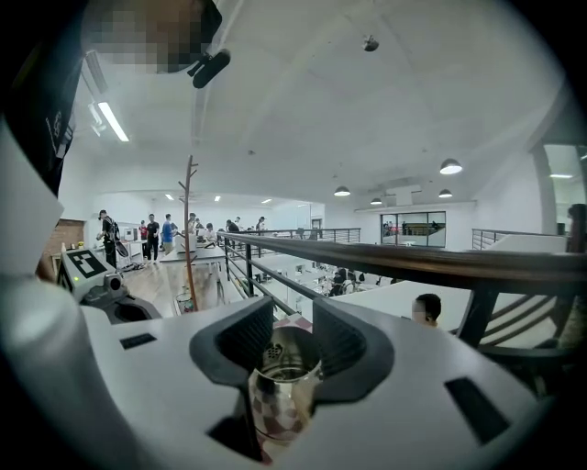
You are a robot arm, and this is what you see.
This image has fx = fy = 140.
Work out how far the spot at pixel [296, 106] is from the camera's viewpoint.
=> 2.34 meters from the camera.
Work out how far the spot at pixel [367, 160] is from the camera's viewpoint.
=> 4.09 meters from the camera.
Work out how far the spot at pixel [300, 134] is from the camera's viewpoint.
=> 3.17 meters from the camera.
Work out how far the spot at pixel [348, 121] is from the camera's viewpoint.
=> 2.64 meters from the camera.
